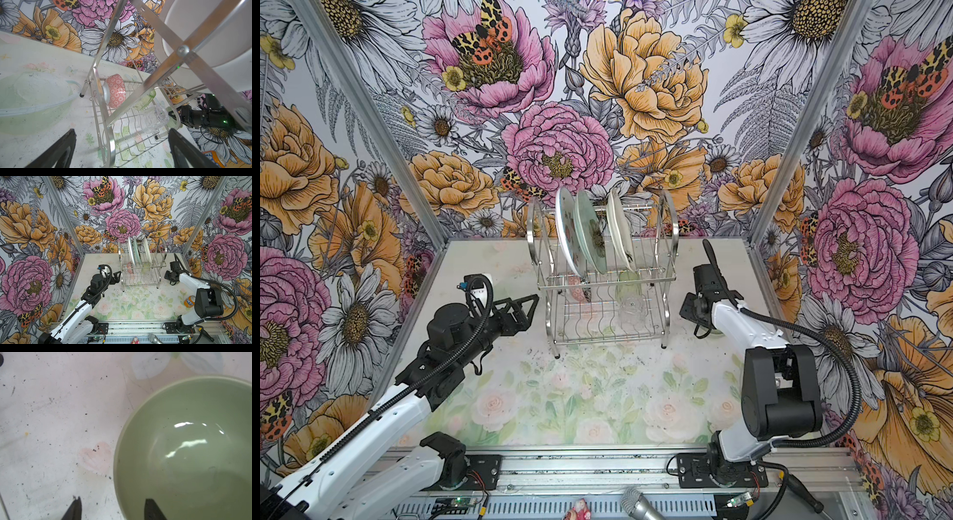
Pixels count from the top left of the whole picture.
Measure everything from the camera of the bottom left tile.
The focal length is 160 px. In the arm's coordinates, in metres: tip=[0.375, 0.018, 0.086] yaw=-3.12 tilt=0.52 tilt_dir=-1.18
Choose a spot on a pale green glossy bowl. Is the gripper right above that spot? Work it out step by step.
Pale green glossy bowl: pixel (217, 463)
Going straight down, the gripper lands at: (114, 500)
Error right in the picture: about 0.079 m
Error up in the picture: about 0.013 m
Picture right, in the arm's axes = (cos(yaw), sin(yaw)) = (cos(-3.12), sin(-3.12)) = (-1.000, -0.022)
Picture up, in the arm's axes = (-sin(yaw), cos(yaw)) = (0.022, -1.000)
Move = error right * picture right + error up * picture up = 0.079 * (-1.000, -0.022) + 0.013 * (0.022, -1.000) = (-0.079, -0.015) m
Target = tip + move = (0.375, 0.018) + (-0.079, -0.015) = (0.296, 0.003) m
Distance to move = sqrt((-0.079)^2 + (-0.015)^2) = 0.080 m
Lined up (within 0.02 m)? 0.080 >= 0.02, so no
